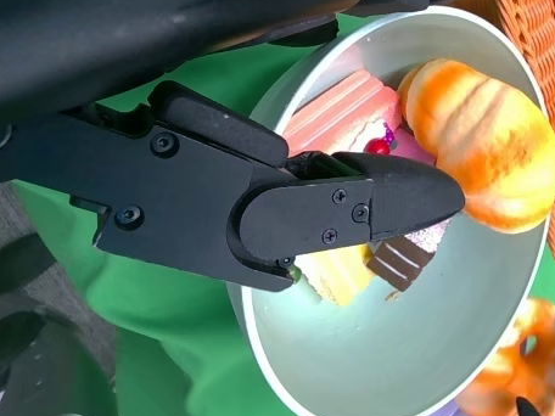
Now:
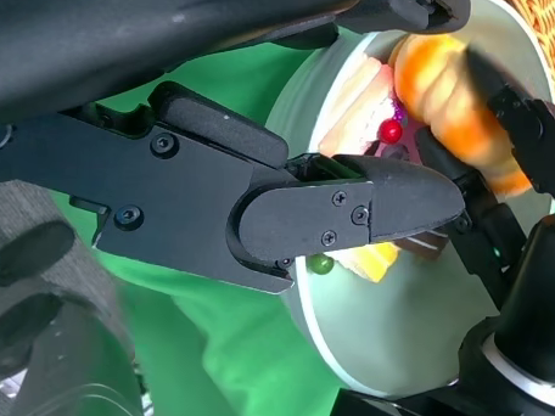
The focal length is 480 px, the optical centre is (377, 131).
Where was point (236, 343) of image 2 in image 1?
[217, 389]
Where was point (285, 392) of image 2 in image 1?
out of view
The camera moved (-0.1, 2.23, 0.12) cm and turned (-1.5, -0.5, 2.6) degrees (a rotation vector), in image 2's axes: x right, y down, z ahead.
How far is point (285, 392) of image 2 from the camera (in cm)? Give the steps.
Match in image 1: out of view, so can't triangulate
Depth by eye ~ 29.9 cm
